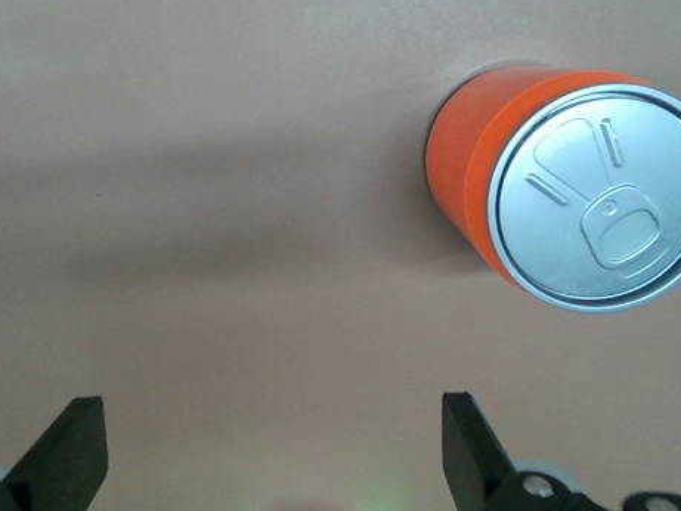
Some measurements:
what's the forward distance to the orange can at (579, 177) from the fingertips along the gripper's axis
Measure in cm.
Around 24 cm
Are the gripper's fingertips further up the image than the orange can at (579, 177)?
No
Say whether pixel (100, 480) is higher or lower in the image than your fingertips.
Lower
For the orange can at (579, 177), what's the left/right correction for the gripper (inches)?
Right 8 in
